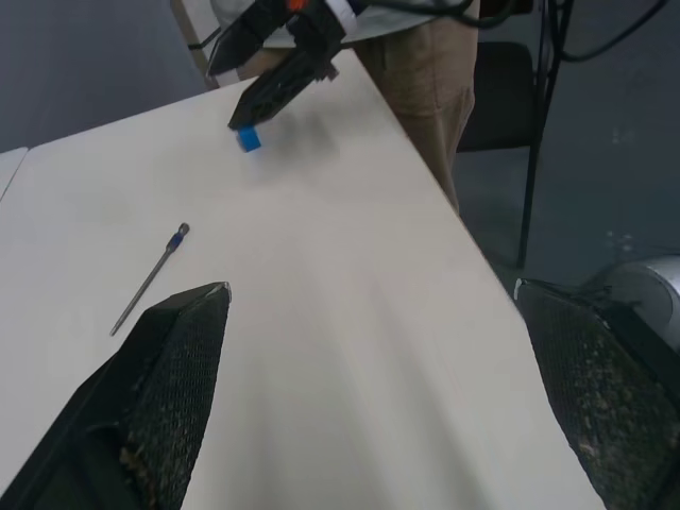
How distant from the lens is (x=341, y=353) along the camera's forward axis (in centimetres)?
22.7

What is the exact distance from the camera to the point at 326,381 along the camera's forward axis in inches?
8.55

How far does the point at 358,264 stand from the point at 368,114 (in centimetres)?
16.6

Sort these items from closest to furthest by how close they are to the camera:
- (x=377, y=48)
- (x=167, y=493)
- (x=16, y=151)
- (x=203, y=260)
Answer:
(x=167, y=493) → (x=203, y=260) → (x=16, y=151) → (x=377, y=48)

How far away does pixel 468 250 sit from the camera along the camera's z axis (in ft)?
0.841

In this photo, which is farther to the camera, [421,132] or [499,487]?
[421,132]

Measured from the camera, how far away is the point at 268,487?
0.189 m

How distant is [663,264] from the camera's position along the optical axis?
322 millimetres

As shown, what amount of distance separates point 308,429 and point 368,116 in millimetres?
267

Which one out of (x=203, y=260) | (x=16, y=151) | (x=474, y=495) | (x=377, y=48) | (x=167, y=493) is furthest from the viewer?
(x=377, y=48)

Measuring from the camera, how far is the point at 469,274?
0.245m

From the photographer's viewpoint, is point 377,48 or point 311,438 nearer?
point 311,438

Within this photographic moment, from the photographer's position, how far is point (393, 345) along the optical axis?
0.734 ft

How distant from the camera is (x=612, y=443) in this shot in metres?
0.069

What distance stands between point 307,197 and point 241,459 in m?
0.186

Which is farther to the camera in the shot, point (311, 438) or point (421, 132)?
point (421, 132)

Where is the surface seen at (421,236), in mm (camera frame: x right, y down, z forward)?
(53, -14, 272)

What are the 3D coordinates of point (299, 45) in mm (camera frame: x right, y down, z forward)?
(-27, -143, 278)

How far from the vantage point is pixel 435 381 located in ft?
0.678

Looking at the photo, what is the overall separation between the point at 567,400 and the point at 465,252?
18.1cm

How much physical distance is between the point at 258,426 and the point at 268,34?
29.3 cm

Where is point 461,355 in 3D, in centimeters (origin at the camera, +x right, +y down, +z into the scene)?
(6.2, 4.9, 21.3)

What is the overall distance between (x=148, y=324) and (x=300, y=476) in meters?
0.147
